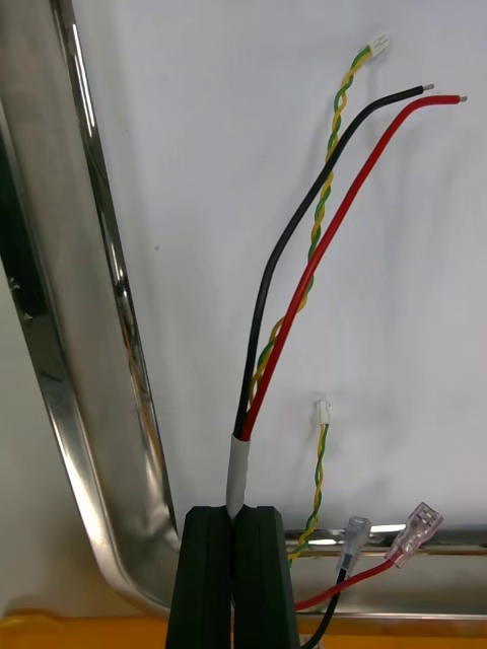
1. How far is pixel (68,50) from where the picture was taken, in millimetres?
110 millimetres.
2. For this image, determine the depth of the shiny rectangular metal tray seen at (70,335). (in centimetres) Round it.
12 centimetres.
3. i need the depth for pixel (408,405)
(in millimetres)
149 millimetres.
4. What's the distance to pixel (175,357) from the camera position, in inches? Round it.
6 inches.
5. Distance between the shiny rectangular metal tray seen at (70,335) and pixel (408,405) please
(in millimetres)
121 millimetres.
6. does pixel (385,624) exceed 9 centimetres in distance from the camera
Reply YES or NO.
YES.
